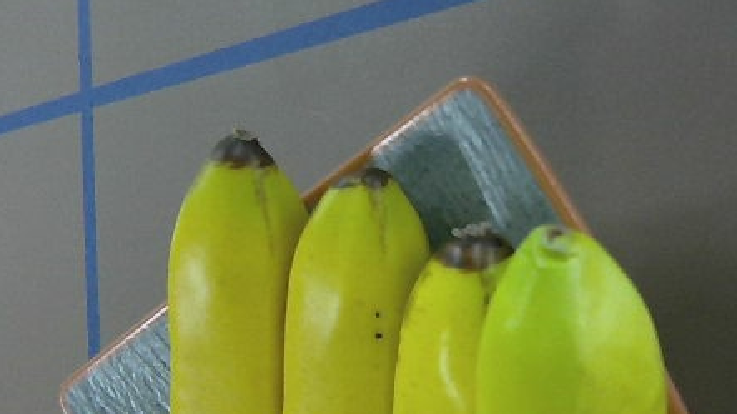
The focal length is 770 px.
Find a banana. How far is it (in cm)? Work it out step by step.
Location: (242, 216)
Edge pixels: (172, 374), (280, 387)
Apparent size = √((280 - 172)² + (387 - 374)²) = 109 px
Real size ≈ 2.7 cm
Distance from the camera = focal length · real size / apparent size = 770 · 2.7 / 109 = 19.1 cm
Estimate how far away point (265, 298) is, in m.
0.188
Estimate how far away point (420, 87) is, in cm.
27.5
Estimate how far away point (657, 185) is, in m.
0.227
